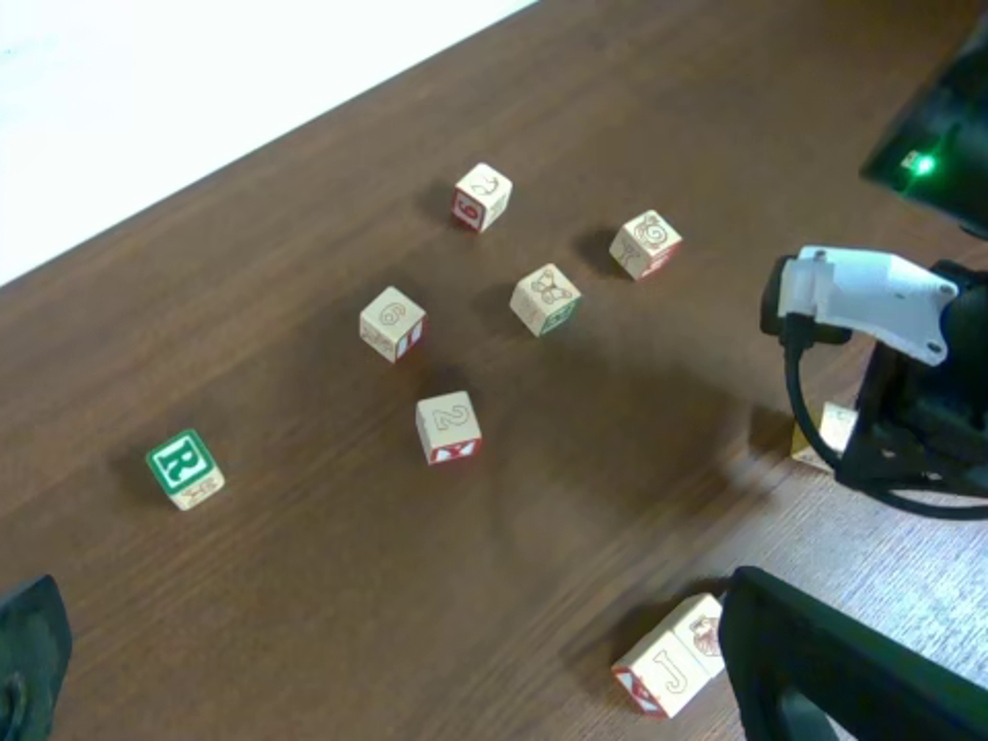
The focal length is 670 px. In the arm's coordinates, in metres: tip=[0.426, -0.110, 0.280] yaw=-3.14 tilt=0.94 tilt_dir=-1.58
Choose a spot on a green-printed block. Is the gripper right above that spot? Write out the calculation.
Green-printed block: at (188, 474)
Spot straight below the gripper: (385, 692)
Error right in the image: about -0.111 m
Error up in the image: about 0.106 m
Image right, in the arm's axes = (cos(yaw), sin(yaw)) = (cos(-3.14), sin(-3.14)) = (-1.000, -0.002)
Image up, in the arm's axes = (-sin(yaw), cos(yaw)) = (0.002, -1.000)
Move = error right * image right + error up * image up = -0.111 * (-1.000, -0.002) + 0.106 * (0.002, -1.000) = (0.111, -0.106) m
Goal = tip + move = (0.426, -0.110) + (0.111, -0.106) = (0.537, -0.216) m
Length of the move = sqrt(0.111^2 + (-0.106)^2) = 0.153 m
Lined up (within 0.02 m)? 0.153 >= 0.02, so no
